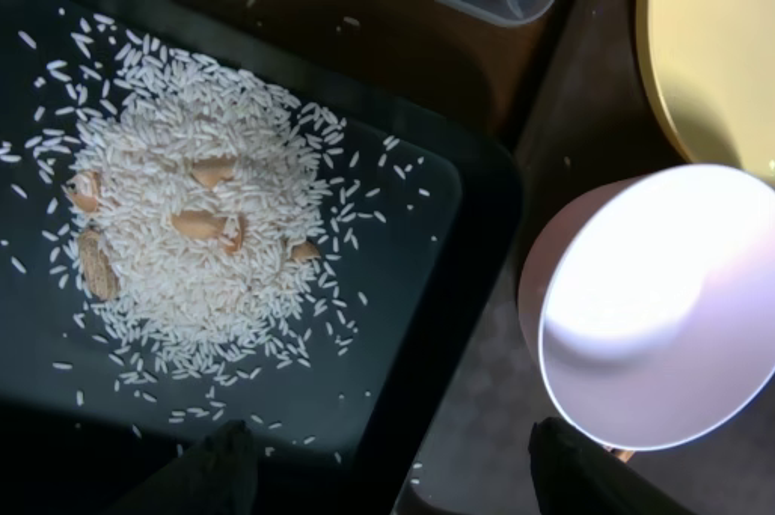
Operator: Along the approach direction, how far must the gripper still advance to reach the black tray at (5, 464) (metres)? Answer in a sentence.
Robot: Moving straight along its axis, the tool tip reaches the level of the black tray at (5, 464) after 0.064 metres.
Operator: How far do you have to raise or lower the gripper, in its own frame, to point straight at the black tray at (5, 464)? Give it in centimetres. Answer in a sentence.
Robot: The gripper's vertical error to the black tray at (5, 464), expressed in its own frame, is 7.7 centimetres down.
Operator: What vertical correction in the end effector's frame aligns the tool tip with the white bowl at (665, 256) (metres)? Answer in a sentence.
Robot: The TCP, moving up or down in gripper coordinates to center on the white bowl at (665, 256), needs to go 0.022 metres down.
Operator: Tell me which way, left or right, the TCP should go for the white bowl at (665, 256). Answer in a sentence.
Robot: Horizontally, the white bowl at (665, 256) is offset from the gripper to the right.
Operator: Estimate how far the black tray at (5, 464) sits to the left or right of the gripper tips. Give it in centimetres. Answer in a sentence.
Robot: The TCP must translate sideways to align with the black tray at (5, 464), by 14.8 centimetres to the left.
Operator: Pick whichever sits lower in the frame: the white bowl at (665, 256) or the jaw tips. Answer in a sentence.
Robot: The jaw tips are lower in the frame.
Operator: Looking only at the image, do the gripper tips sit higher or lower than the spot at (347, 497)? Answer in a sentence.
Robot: The gripper tips are higher in the image.
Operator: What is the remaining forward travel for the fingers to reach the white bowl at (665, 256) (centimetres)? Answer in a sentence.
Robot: Moving straight along its axis, the tool tip reaches the level of the white bowl at (665, 256) after 13.9 centimetres.
